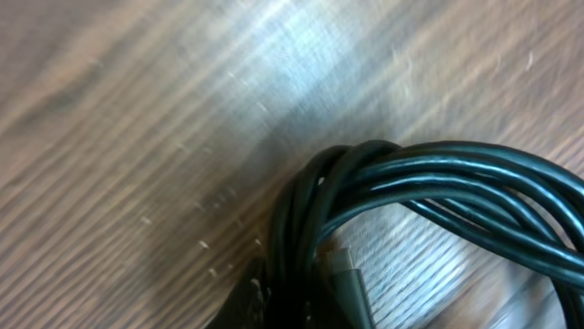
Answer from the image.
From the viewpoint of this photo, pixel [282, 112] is 110 mm away.
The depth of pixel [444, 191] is 97 mm.
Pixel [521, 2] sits 104 mm from the camera.
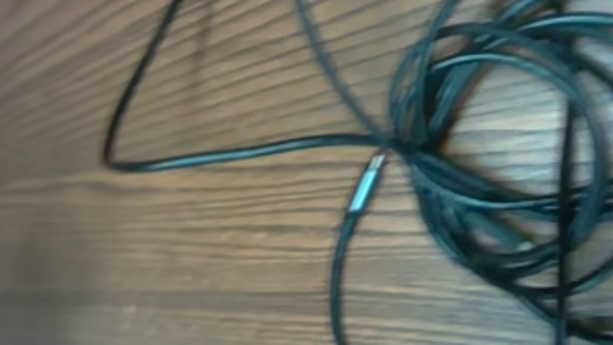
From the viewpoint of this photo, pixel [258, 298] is 316 mm away.
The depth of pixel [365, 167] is 275 mm.
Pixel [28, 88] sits 407 mm from the camera.
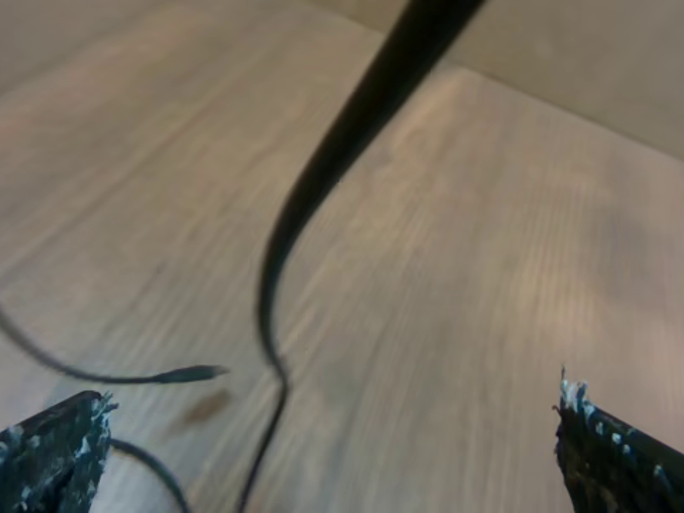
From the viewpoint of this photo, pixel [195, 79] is 542 mm away.
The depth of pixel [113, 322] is 353 mm.
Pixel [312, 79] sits 589 mm from the camera.
